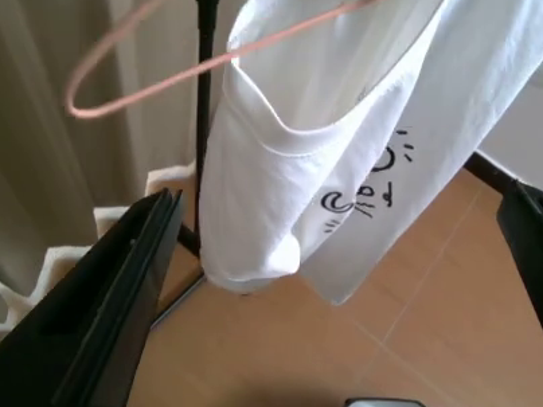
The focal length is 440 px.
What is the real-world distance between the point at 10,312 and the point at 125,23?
2.457 ft

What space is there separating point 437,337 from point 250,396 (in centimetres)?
60.5

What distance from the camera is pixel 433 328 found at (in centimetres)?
131.1

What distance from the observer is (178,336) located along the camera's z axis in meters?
1.152

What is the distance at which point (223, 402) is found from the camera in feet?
3.562

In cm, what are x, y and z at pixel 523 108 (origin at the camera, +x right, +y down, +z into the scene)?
(86.1, -32.7, 142.6)

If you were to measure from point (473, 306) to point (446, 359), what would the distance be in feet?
0.680

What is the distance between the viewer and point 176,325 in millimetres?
1166

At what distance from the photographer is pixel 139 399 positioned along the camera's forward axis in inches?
41.80

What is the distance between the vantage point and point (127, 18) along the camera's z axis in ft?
2.626

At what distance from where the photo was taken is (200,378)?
1.107m

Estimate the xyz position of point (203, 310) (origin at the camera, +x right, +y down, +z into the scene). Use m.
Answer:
(-0.182, 0.294, 1.199)

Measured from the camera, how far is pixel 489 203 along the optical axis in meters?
1.606

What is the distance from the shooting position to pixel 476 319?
4.390 ft

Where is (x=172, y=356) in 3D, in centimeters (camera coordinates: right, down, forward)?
(-24.9, 39.2, 112.3)
